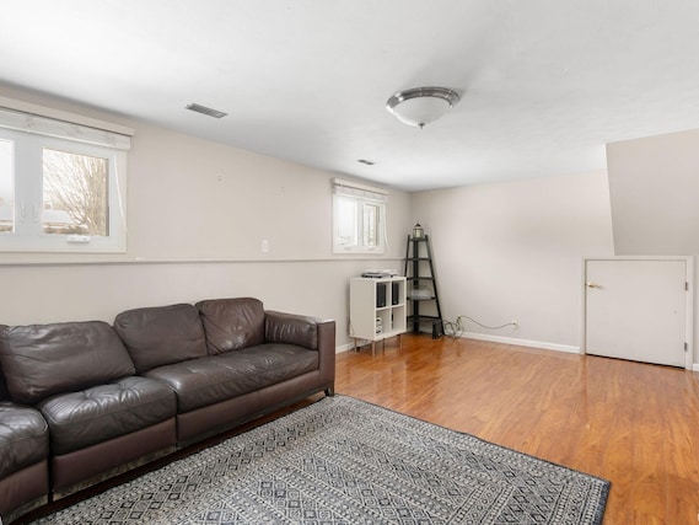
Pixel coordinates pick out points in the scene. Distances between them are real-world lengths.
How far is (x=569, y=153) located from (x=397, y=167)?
67.2 inches

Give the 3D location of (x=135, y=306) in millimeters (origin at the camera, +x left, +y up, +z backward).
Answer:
(1646, -340, -2799)

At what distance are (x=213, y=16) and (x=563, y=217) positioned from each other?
4555 mm

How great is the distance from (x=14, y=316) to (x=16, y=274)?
260mm

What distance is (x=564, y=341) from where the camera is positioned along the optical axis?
4.79m

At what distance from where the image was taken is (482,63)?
2.00 m

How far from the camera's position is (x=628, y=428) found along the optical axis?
2.66m

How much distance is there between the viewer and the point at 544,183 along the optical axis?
4.88 metres

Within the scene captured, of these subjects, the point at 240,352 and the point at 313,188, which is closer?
the point at 240,352

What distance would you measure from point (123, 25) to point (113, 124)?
1.23 meters

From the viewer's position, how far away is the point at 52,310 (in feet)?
7.83

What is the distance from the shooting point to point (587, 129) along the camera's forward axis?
3081 mm

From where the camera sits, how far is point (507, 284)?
520 centimetres

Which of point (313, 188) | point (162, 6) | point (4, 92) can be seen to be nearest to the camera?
point (162, 6)

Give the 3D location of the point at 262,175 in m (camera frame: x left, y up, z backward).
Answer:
(0.89, 0.89, -3.75)

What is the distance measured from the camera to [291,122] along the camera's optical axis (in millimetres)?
2857

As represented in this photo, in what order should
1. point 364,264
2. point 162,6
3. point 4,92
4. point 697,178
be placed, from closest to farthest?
1. point 162,6
2. point 4,92
3. point 697,178
4. point 364,264

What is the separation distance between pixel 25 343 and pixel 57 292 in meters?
0.50

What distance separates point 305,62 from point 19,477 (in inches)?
91.4

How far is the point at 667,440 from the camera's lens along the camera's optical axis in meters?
2.49

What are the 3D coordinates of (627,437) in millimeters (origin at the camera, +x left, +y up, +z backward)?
(-1820, -1147, -2533)

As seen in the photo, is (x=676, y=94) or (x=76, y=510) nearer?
(x=76, y=510)

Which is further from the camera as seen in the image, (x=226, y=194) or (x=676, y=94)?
(x=226, y=194)
